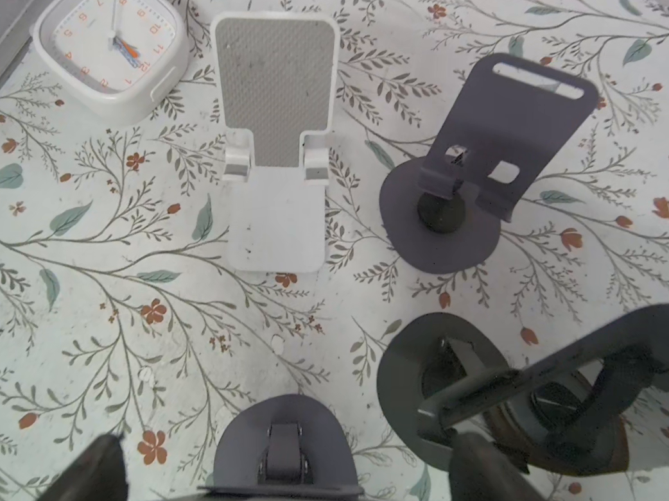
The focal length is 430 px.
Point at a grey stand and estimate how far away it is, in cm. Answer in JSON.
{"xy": [528, 121], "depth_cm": 21.4}
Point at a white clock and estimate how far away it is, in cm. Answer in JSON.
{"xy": [108, 35], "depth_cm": 30.9}
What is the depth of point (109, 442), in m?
0.09
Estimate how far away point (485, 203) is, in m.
0.25
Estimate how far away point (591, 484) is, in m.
0.25
